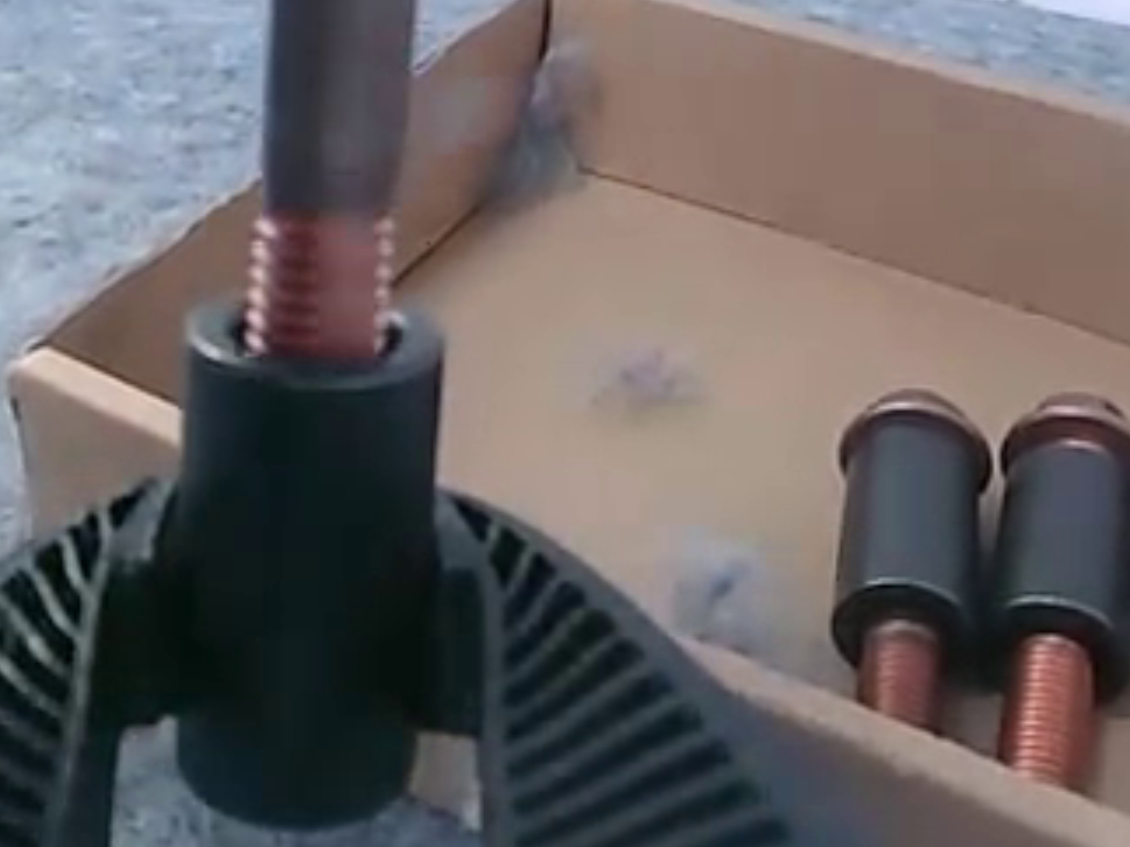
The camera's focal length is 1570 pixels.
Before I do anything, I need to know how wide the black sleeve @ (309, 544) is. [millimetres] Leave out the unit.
21
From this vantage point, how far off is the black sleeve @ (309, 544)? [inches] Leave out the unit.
4.3
